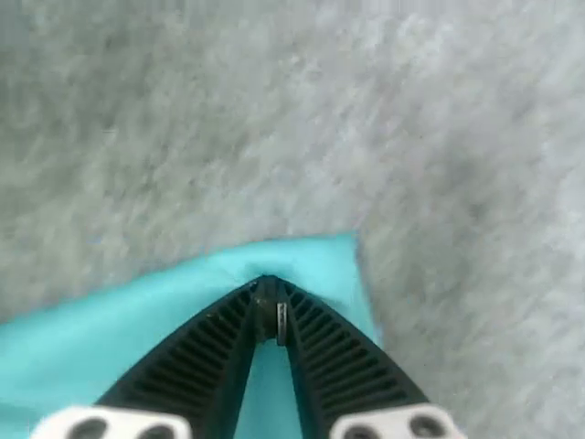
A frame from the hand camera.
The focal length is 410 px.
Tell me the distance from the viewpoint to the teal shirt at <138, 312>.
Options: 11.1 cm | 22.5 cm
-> 11.1 cm
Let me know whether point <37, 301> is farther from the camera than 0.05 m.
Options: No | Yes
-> Yes
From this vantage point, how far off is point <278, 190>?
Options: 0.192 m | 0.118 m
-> 0.118 m
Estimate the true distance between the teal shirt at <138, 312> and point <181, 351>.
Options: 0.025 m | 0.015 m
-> 0.025 m
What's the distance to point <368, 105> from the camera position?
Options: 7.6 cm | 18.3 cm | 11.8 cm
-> 11.8 cm
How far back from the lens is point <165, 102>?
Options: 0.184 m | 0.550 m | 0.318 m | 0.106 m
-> 0.106 m
